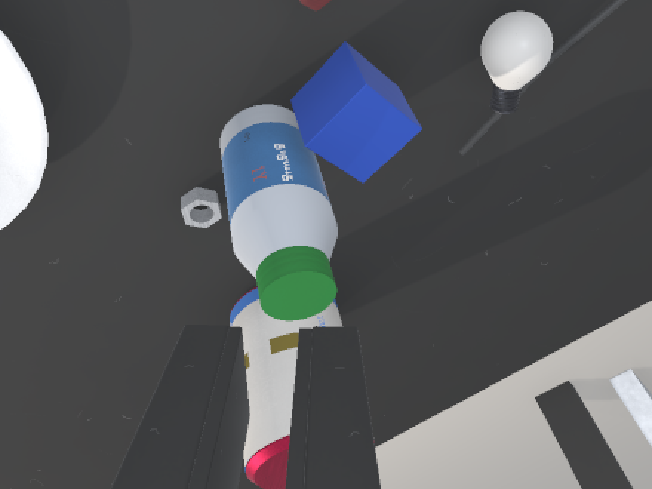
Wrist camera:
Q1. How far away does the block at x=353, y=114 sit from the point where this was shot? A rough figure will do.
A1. 0.23 metres or so.

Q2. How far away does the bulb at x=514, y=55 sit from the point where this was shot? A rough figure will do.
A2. 0.24 metres or so.

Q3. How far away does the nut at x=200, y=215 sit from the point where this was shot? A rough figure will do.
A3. 0.30 metres or so.

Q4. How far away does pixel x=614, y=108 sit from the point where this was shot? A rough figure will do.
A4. 0.31 metres or so.

